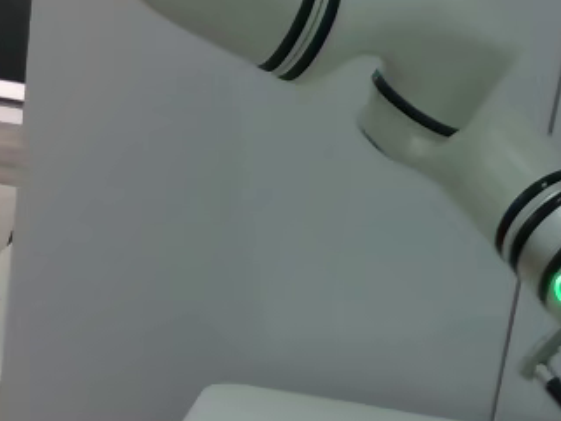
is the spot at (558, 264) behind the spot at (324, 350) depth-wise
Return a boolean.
false
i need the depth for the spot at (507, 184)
530 mm
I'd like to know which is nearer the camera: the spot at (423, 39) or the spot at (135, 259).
the spot at (423, 39)
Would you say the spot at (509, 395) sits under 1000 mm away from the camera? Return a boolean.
true
